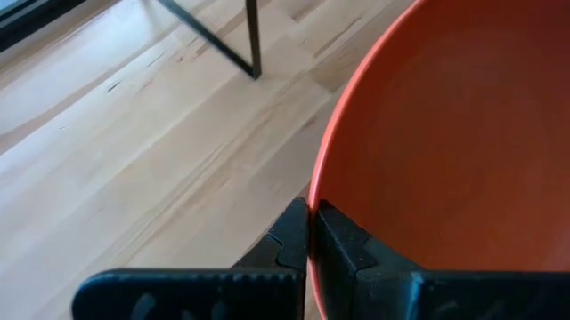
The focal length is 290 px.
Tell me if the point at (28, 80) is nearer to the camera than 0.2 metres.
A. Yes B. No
B. No

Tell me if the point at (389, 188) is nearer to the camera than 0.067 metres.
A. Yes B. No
B. No

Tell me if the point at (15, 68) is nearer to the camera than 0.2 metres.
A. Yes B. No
B. No

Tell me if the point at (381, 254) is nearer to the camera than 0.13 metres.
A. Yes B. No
A. Yes

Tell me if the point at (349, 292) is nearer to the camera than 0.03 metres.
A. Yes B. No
B. No

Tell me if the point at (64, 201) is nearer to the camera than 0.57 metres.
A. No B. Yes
B. Yes

